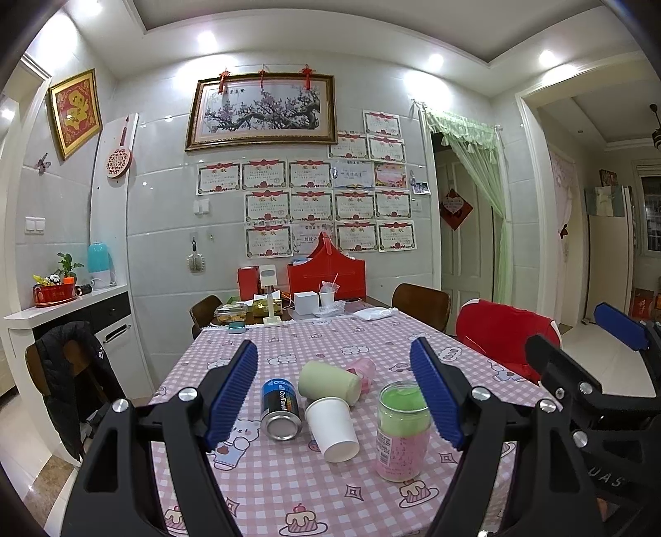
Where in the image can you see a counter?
(62, 308)

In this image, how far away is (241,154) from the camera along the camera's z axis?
1.378 metres

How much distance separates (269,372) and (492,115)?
2860mm

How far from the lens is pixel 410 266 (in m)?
1.719

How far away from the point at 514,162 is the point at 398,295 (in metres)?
1.838

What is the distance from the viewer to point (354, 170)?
155.5 centimetres

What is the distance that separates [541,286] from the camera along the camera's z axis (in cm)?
166.9

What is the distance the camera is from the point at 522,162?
1.680m

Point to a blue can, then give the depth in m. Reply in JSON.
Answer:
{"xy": [281, 409], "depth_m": 0.352}

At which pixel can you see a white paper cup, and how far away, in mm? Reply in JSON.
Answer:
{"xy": [333, 428], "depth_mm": 317}

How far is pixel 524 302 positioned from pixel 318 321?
2.043 m

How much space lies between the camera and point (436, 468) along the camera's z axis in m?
0.262

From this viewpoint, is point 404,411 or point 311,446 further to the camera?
point 311,446

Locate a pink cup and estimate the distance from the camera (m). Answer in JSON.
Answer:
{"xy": [364, 370], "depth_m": 0.493}

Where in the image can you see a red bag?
[326,275]

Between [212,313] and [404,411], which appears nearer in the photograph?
[404,411]

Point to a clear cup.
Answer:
[403, 432]

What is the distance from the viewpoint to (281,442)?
0.349 meters

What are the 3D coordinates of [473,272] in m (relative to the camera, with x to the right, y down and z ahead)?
(1.415, -0.038, 2.294)

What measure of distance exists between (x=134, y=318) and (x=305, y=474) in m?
1.613

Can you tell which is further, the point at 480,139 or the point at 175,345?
the point at 480,139

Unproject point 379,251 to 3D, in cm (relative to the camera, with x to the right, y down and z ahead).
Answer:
(31.0, -16.3, 165.2)

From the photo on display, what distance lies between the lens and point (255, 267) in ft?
4.676
